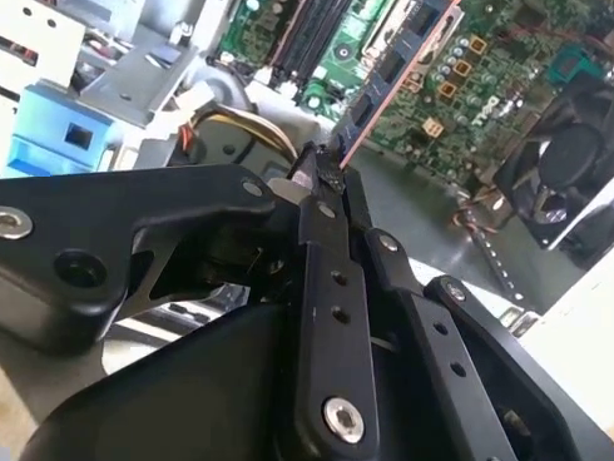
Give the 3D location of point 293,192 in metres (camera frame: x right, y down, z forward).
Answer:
(-0.003, -0.010, 0.132)

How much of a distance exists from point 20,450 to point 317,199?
0.268ft

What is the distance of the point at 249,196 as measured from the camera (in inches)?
4.27

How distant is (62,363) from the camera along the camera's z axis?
0.224 ft

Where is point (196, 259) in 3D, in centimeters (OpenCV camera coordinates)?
(-2.3, 0.6, 10.4)

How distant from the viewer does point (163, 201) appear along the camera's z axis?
91mm

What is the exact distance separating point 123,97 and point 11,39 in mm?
55

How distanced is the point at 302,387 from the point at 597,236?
269 millimetres

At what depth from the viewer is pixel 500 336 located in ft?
0.345

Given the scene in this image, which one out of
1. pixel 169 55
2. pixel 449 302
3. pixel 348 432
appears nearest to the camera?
pixel 348 432

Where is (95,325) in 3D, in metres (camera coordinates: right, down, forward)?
(-0.029, 0.013, 0.068)

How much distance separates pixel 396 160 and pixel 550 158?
12.6cm

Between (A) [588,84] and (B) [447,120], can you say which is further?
(B) [447,120]

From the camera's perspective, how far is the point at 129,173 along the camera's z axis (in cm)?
9.4

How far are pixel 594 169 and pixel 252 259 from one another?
0.243 m

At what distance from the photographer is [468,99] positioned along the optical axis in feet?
1.233

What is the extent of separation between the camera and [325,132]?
0.388m

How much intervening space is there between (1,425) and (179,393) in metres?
0.023

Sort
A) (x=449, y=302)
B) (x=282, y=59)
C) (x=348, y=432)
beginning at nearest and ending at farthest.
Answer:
(x=348, y=432), (x=449, y=302), (x=282, y=59)

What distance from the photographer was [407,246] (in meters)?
0.294

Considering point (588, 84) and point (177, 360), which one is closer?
point (177, 360)

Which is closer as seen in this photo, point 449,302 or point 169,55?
point 449,302

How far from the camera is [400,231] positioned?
30.6 cm
